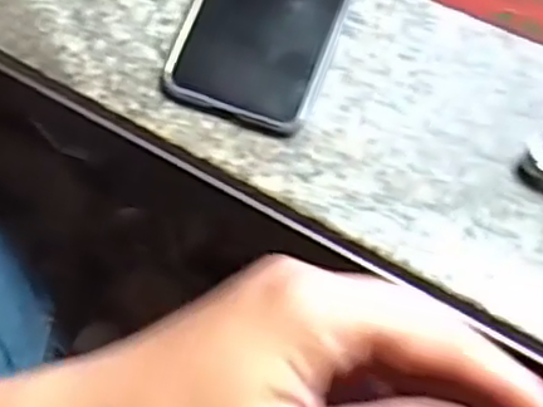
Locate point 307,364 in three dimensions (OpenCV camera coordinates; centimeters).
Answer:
(0.8, 4.2, 21.7)

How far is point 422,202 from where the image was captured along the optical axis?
0.406m

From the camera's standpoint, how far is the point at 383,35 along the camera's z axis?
1.473 ft

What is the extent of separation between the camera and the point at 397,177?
41.1 cm

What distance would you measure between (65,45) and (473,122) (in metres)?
0.214

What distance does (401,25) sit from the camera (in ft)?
1.486

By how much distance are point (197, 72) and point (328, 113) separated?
0.069m

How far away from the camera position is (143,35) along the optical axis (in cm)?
43.2

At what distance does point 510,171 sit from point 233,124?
136 millimetres

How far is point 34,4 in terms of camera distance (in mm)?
434

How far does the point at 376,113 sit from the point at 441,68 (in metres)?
0.045

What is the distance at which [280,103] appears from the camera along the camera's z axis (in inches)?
16.21

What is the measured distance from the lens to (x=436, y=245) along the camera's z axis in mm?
397

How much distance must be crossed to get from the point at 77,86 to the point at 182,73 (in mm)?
55

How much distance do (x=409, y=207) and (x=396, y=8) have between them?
0.121 meters

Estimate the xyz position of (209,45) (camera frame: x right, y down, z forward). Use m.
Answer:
(-0.033, -0.081, 0.417)

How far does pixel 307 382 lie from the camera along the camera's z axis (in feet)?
0.718

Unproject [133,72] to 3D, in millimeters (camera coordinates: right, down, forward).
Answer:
(-73, -69, 421)
